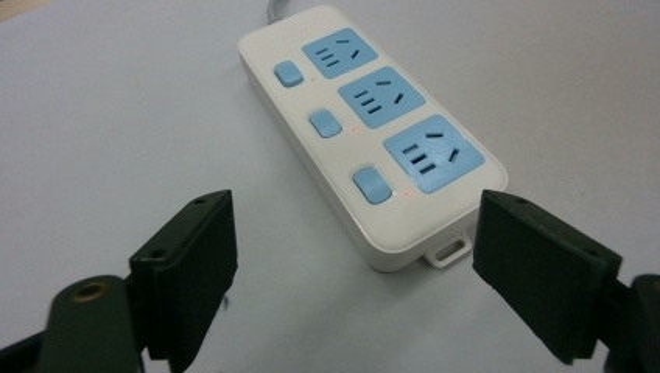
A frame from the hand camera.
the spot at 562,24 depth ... 9.6 inches
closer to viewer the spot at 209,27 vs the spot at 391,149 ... the spot at 391,149
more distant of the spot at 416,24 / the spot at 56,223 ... the spot at 416,24
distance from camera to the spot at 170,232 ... 3.0 inches
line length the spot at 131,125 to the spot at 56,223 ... 2.8 inches
